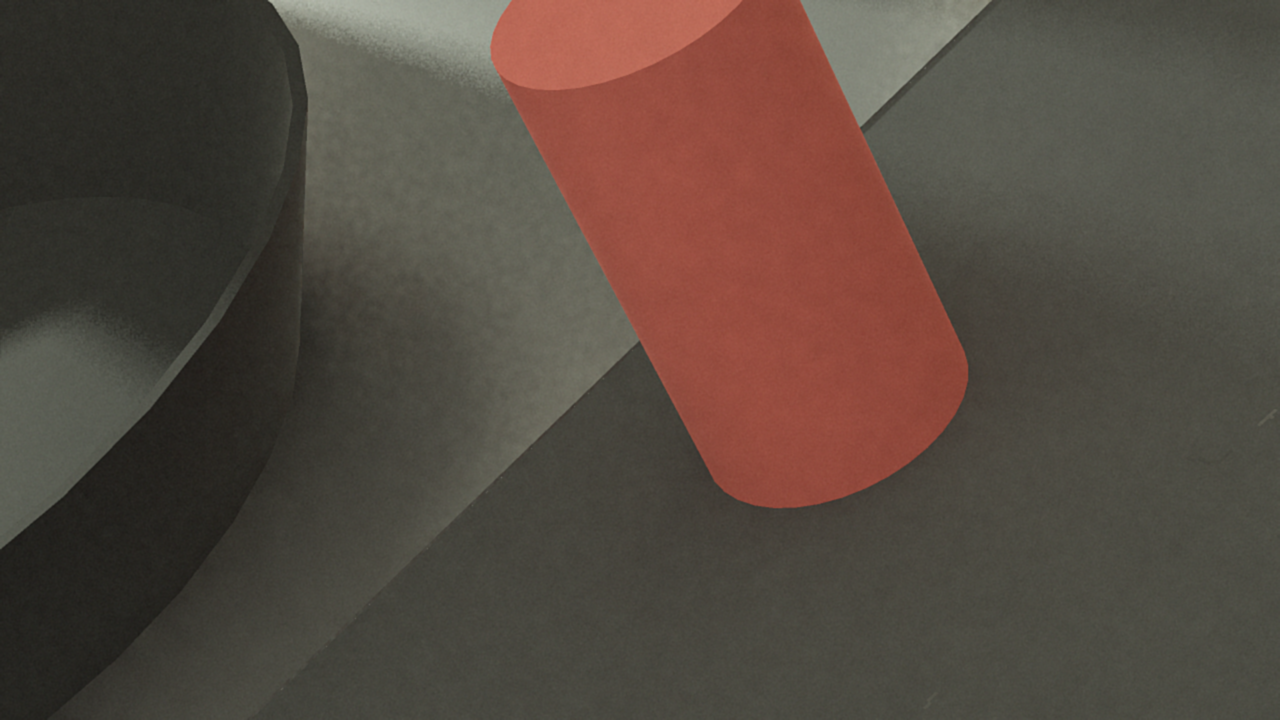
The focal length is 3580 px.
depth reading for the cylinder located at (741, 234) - 53 cm
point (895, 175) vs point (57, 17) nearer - point (895, 175)
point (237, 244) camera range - 68 cm
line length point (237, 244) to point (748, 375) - 17 cm
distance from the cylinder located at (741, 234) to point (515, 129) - 16 cm
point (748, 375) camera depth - 54 cm
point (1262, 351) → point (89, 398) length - 23 cm
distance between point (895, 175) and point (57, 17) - 19 cm
